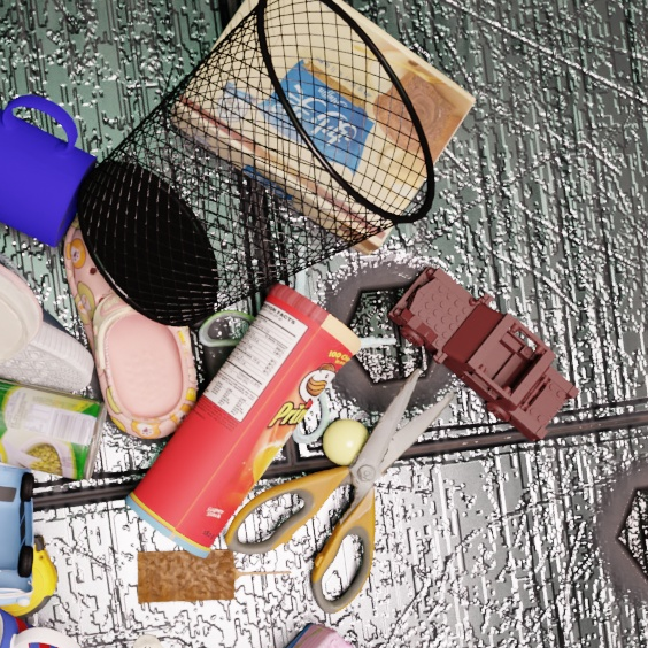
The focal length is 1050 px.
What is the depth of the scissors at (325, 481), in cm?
87.7
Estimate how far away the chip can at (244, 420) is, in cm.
84.8
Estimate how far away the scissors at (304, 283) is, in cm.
90.2
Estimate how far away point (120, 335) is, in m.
0.808
